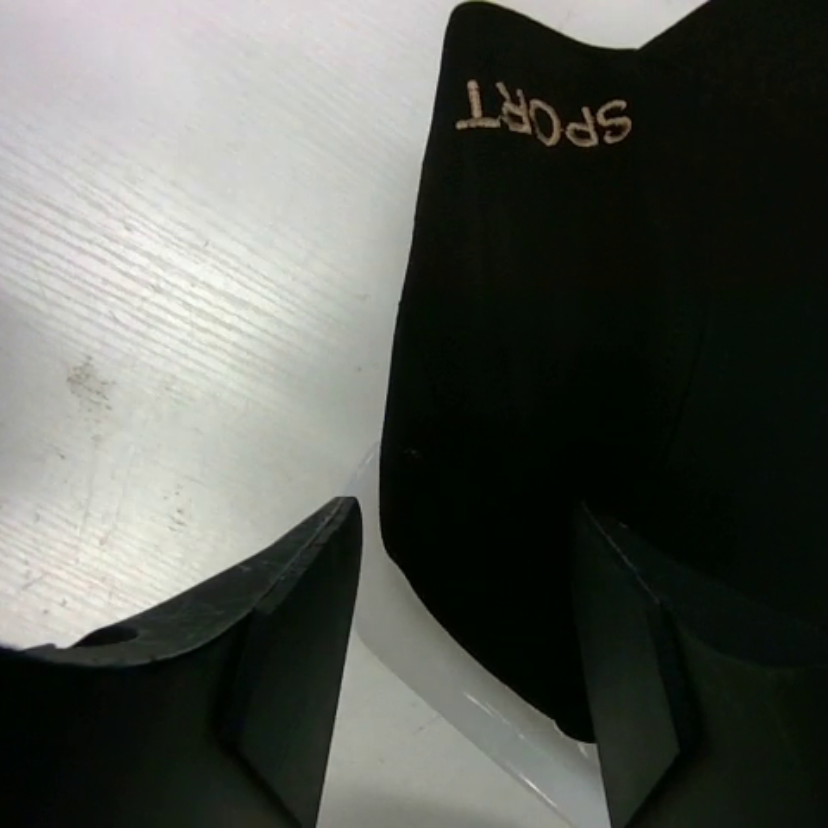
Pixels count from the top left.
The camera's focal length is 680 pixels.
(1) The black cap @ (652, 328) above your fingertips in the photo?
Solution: yes
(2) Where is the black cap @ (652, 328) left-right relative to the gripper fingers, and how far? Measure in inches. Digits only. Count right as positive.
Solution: 1.8
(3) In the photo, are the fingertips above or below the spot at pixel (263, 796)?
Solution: above
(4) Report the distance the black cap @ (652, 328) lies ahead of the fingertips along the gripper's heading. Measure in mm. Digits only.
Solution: 32
